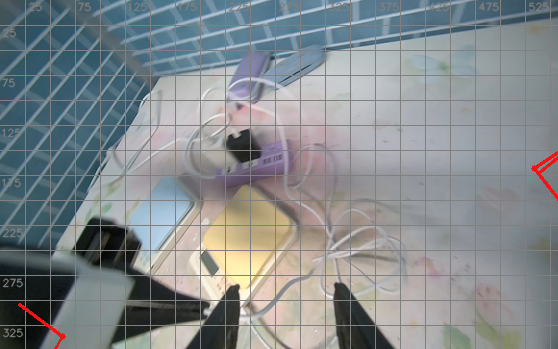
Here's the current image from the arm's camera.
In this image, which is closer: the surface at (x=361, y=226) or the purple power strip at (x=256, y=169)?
The surface at (x=361, y=226).
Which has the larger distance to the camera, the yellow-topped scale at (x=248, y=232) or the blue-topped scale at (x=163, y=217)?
The blue-topped scale.
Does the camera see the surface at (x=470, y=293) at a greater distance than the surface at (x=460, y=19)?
No.
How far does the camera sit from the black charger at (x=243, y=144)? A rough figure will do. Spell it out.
Thirty-seven centimetres.
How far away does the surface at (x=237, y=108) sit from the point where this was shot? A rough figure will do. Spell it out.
Fifty-three centimetres.
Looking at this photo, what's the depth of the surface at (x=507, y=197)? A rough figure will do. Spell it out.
Twenty-seven centimetres.
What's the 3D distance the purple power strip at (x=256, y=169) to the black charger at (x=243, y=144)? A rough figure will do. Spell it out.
Five centimetres.
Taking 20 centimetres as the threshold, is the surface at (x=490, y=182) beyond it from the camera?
Yes.
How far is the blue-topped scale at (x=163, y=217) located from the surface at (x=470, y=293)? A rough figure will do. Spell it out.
Fifty-two centimetres.
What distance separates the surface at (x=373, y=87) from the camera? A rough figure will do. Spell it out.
Forty-one centimetres.
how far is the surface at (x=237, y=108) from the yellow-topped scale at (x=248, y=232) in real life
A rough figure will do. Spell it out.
Thirty-three centimetres.
